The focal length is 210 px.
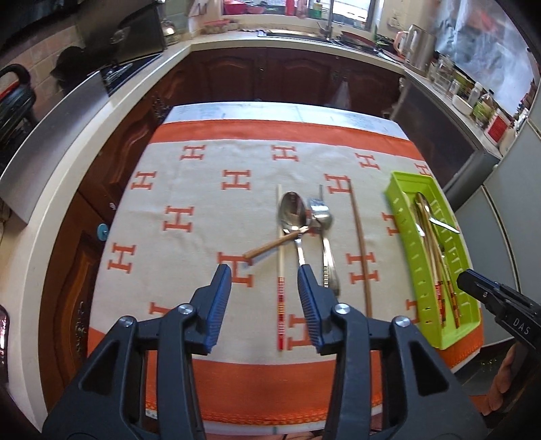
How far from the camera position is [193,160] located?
0.358m

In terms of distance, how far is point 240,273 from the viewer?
9.91 inches

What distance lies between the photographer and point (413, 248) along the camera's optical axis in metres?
0.252

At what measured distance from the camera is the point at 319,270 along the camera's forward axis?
0.845 feet

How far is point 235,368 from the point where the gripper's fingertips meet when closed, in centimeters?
15.5

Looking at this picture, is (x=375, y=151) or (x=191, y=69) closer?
(x=375, y=151)

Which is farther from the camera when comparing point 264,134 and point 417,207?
point 264,134

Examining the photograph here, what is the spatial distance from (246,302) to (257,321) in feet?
0.089

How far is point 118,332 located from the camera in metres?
0.057

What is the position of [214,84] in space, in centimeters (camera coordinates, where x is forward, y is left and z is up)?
(84.6, 24.6, 61.7)

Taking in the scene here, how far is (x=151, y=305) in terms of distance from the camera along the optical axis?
0.219 meters

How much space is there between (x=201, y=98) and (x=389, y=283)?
106.4cm

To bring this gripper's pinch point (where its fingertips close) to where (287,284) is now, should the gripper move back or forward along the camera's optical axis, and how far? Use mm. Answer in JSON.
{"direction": "forward", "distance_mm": 116}

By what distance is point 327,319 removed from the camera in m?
0.076

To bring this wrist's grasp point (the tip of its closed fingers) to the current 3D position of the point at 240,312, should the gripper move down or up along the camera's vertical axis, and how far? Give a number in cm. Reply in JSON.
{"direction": "down", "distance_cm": 8.3}

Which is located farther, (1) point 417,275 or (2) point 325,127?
(2) point 325,127

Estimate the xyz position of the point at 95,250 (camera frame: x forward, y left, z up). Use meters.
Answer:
(0.314, 0.343, -0.076)

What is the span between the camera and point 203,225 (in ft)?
0.942

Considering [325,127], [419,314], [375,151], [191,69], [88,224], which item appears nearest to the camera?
[419,314]

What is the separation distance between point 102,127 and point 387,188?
553 millimetres

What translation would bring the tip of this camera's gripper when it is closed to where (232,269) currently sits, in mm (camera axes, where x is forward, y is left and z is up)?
(124, 41, -36)

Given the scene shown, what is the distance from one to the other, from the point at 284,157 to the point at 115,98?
0.436 m

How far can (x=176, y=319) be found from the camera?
7.0cm

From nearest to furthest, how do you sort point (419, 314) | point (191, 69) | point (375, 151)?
point (419, 314)
point (375, 151)
point (191, 69)

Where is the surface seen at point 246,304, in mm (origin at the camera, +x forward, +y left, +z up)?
(231, 22, -109)

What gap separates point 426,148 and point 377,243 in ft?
2.549

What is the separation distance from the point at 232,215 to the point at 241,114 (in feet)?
0.939
